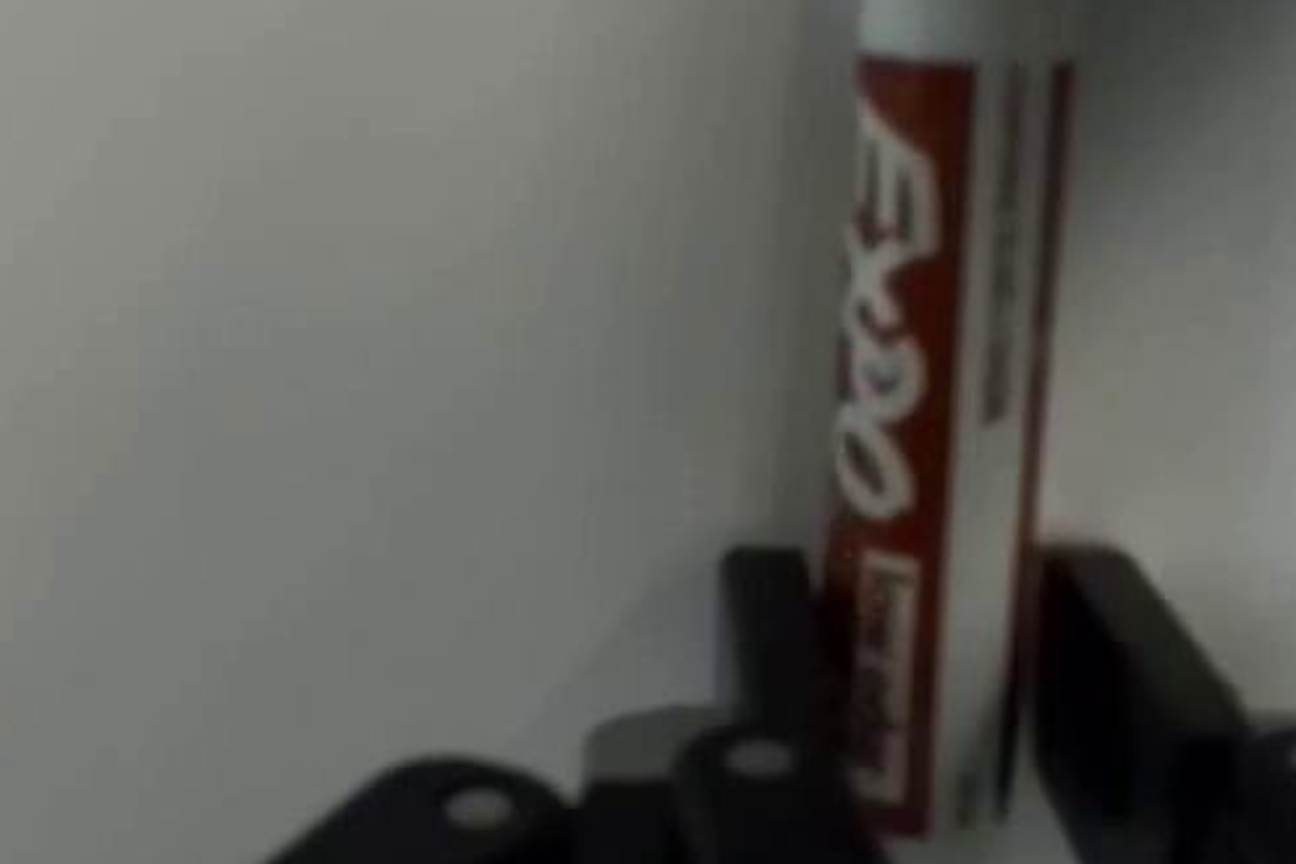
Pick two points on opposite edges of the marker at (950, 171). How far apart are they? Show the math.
Real size ≈ 1.5 cm
Edges: (856, 163), (1060, 182)
Size in pixels = √((1060 − 856)² + (182 − 163)²) = 205 px
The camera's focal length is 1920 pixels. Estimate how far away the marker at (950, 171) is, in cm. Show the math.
Distance from the camera = focal length × real size / size in pixels = 1920 × 1.5 / 205 = 14.0 cm
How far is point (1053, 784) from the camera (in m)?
0.17
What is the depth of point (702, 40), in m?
0.16
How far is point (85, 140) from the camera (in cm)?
17.1
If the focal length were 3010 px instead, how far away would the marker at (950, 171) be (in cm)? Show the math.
Distance from the camera = focal length × real size / size in pixels = 3010 × 1.5 / 205 = 22.0 cm
